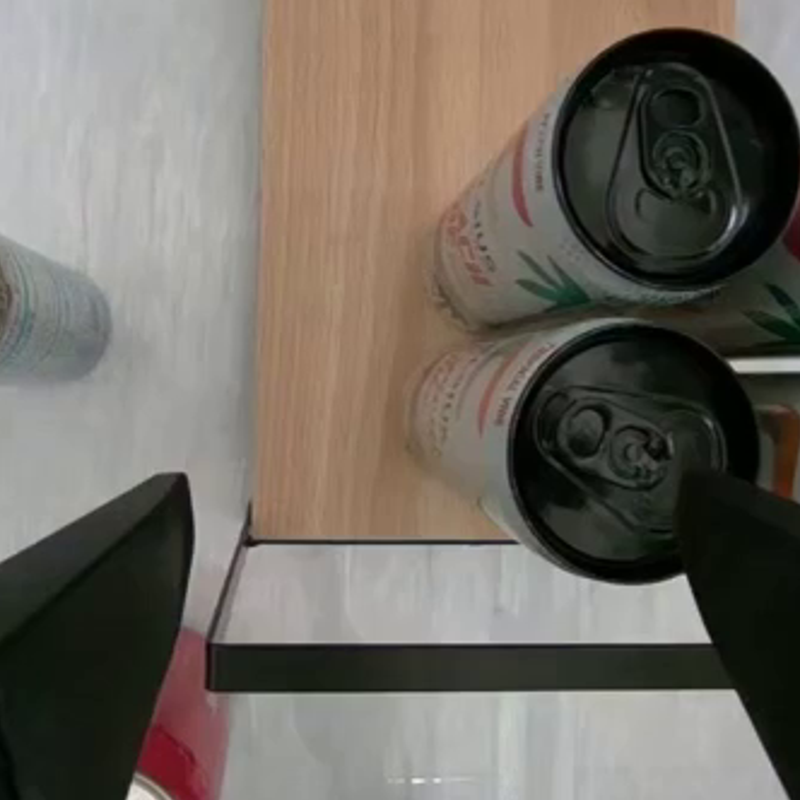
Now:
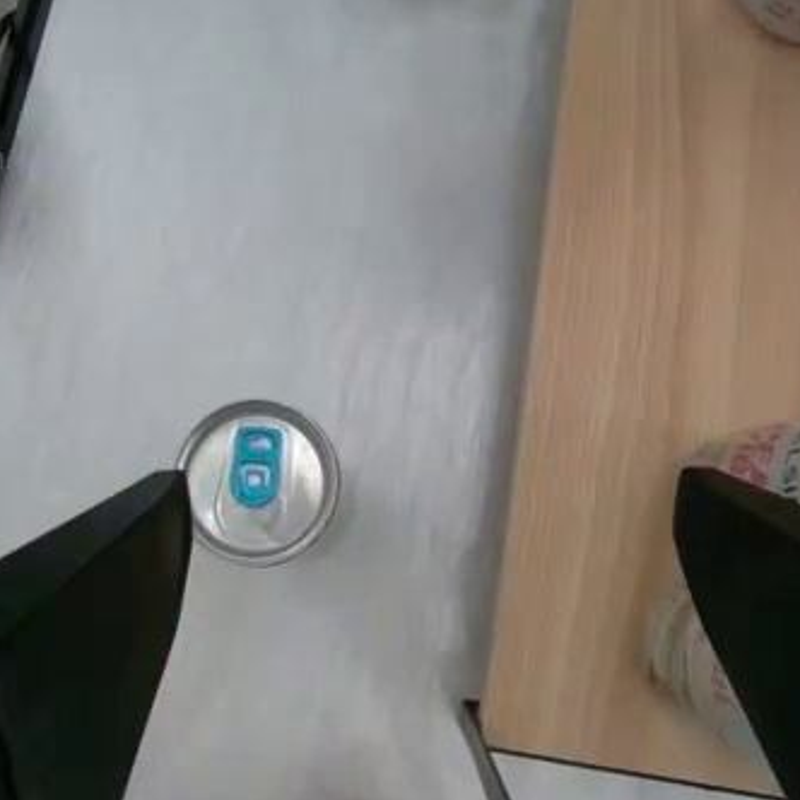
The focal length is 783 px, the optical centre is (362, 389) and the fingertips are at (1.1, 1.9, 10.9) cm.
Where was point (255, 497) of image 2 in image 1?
out of view
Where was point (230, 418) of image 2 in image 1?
out of view
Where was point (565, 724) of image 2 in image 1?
[333, 507]
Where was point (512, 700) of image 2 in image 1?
[278, 494]
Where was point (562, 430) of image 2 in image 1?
[302, 219]
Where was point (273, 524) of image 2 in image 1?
out of view
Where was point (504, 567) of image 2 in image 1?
[256, 366]
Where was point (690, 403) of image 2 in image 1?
[434, 164]
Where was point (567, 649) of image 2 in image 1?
[328, 436]
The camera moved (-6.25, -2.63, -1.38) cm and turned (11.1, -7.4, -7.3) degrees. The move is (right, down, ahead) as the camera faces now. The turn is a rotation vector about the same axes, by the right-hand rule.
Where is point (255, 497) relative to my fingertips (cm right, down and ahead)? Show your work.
In image 1: out of view, so can't triangulate
Depth by eye ~ 24.1 cm
Right of the camera = (x - centre x) * depth / focal length = (255 - 362) * 24.1 / 783 = -3.3 cm
Down from the camera = (y - centre y) * depth / focal length = (497 - 389) * 24.1 / 783 = 3.3 cm
From the fingertips = (right, down, depth) - fingertips = (-3.3, 3.3, 24.1) - (1.1, 1.9, 10.9) = (-4.4, 1.4, 13.2) cm
Between the fingers? no
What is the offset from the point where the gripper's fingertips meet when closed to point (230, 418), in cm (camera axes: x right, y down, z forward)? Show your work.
In image 1: out of view, so can't triangulate
Depth by eye ~ 24.7 cm
Right of the camera = (x - centre x) * depth / focal length = (230 - 362) * 24.7 / 783 = -4.2 cm
Down from the camera = (y - centre y) * depth / focal length = (418 - 389) * 24.7 / 783 = 0.9 cm
From the fingertips = (right, down, depth) - fingertips = (-4.2, 0.9, 24.7) - (1.1, 1.9, 10.9) = (-5.3, -1.0, 13.8) cm
Between the fingers? no
